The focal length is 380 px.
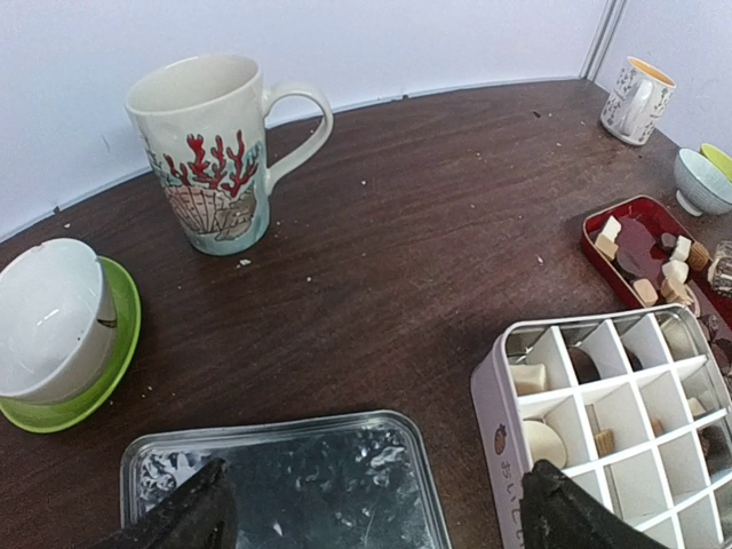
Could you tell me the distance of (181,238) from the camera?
0.304 metres

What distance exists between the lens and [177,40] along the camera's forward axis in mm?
297

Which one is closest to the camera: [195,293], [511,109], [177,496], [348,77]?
[177,496]

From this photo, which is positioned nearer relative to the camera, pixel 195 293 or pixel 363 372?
pixel 363 372

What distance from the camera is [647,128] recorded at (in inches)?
17.66

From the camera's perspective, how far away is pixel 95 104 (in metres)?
0.291

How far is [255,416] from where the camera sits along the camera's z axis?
0.225 metres

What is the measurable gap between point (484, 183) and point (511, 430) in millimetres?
265

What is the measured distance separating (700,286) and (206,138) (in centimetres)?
48.4

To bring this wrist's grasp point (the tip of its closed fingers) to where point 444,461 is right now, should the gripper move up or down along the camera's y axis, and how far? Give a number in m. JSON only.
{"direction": "down", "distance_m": 0.055}

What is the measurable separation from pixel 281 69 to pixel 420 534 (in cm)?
45.9

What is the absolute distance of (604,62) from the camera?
2.080 ft

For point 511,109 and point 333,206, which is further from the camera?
point 511,109

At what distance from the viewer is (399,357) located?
0.258 metres

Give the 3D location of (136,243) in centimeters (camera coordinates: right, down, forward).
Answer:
(-21.4, -3.8, 29.8)

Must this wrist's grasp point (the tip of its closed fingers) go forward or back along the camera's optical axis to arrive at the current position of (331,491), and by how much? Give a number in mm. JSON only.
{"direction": "forward", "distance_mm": 108}

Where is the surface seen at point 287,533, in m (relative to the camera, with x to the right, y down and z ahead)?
(-0.050, 0.141, 0.184)

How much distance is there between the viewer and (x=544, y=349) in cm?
22.5

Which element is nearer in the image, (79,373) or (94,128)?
(79,373)

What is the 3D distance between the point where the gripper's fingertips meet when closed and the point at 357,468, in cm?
13.0

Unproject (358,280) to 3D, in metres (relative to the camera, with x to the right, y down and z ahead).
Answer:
(-0.013, -0.004, 0.293)

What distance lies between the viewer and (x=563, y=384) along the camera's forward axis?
0.676 ft

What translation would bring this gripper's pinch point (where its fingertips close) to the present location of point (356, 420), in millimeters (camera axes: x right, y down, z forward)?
(-13, 29, 132)

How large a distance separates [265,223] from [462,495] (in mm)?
251

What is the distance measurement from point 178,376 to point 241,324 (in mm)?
59

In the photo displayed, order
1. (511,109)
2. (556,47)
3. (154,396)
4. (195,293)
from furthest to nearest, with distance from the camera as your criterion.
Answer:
(556,47) > (511,109) > (195,293) > (154,396)

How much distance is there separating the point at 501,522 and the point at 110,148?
491 mm
